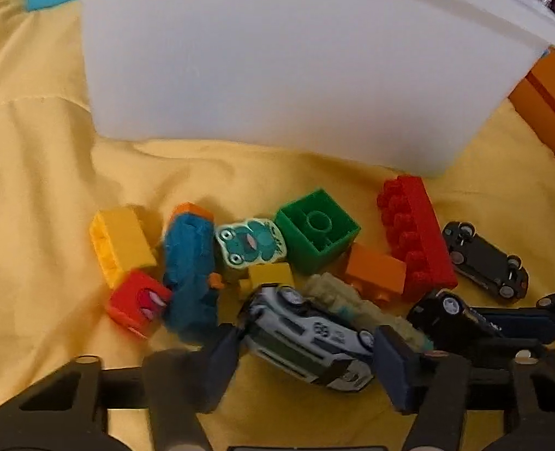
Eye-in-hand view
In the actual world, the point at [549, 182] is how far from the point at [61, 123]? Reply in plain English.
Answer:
Around 370 mm.
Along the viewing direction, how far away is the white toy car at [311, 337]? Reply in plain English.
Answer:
Looks like 145 mm.
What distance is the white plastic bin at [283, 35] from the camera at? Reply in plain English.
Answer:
Its depth is about 171 mm.
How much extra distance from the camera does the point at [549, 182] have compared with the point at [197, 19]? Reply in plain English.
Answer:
Close to 134 mm.
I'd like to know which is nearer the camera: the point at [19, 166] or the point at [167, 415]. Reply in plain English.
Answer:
The point at [167, 415], by the look of it.
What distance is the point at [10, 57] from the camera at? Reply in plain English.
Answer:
About 235 mm.
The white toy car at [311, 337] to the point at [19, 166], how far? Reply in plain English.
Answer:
Approximately 169 mm.
